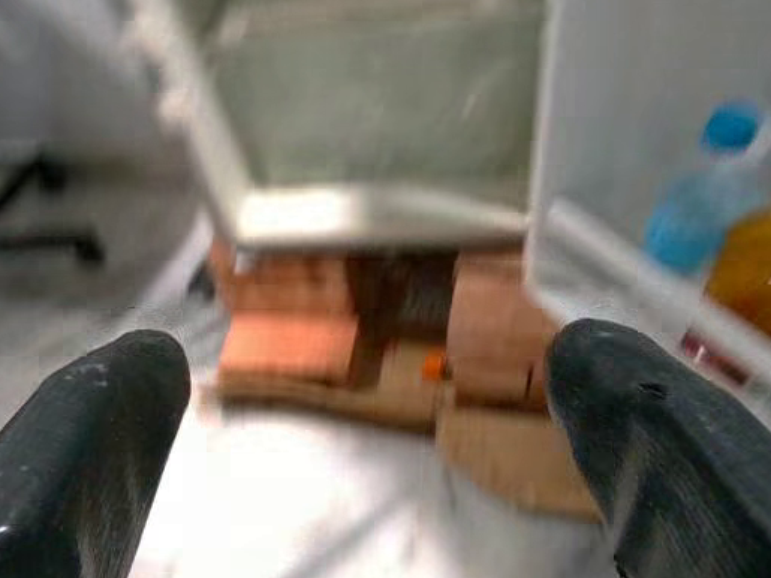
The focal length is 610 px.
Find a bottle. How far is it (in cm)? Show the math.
Pixel: (693, 216)
Edge pixels: (671, 270), (759, 128)
Span in the image = sqrt((759 - 671)^2 + (270 - 128)^2) = 167 px
True span ≈ 11.1 cm
Depth = focal length * true span / span in the image = 610 * 11.1 / 167 = 40.5 cm
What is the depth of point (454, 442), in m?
0.79
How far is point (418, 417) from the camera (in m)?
0.84
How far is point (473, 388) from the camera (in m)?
0.81
